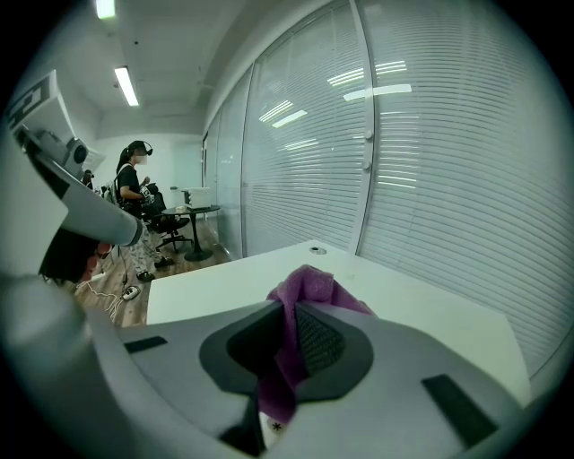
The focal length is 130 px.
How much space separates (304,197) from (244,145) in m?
0.928

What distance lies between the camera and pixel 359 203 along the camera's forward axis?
456 millimetres

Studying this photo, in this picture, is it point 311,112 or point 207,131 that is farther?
point 207,131

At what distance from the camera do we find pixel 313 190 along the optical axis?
62.5 centimetres

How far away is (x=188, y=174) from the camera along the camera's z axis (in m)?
3.257

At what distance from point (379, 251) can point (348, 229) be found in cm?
14.6

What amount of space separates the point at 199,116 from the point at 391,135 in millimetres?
4992

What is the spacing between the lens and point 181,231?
2.778 m

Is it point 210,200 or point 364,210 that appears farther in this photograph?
point 210,200

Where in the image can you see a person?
(135, 183)

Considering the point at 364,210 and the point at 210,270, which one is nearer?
the point at 210,270

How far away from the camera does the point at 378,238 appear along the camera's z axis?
17.31 inches

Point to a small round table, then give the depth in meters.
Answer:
[194, 212], 1.482 meters

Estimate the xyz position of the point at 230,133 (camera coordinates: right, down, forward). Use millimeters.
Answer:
(-720, -1206, 1393)

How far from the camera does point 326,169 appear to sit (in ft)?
1.817

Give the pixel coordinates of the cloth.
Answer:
(304, 292)

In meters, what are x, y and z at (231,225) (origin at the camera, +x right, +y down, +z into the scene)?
(-0.716, -0.061, 1.648)

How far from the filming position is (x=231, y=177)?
144.3 cm

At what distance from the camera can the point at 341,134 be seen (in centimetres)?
46.5

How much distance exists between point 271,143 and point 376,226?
0.809 meters
